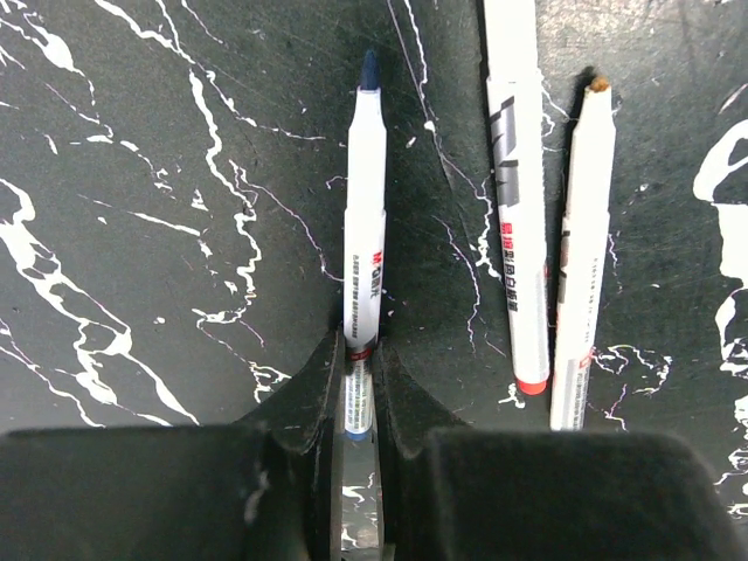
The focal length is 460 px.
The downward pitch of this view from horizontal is 48°.
